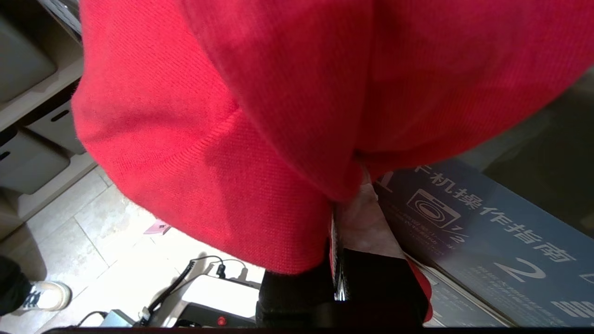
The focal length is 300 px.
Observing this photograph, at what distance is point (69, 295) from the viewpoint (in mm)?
1320

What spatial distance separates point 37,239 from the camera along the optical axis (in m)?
1.45

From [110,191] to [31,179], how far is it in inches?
13.29

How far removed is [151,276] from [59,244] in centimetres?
52.2

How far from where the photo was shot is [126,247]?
53.82 inches

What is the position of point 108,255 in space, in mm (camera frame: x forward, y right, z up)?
(1367, -864, -403)

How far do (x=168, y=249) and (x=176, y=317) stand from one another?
0.998 ft

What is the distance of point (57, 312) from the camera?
130.9 cm

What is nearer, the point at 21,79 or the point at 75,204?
the point at 21,79

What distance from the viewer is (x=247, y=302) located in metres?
1.17

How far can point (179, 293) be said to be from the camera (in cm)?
121.7

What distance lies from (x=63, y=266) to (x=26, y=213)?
0.32 metres

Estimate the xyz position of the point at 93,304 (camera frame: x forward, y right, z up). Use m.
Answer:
(1.302, -0.887, -0.595)

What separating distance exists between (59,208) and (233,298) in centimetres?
101.4

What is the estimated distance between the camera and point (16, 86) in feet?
3.68

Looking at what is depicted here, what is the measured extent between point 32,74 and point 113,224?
2.266 ft

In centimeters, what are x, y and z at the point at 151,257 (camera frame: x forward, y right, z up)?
(133.6, -64.9, -39.9)

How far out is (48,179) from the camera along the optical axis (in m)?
1.45

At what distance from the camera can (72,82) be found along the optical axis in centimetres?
124.5
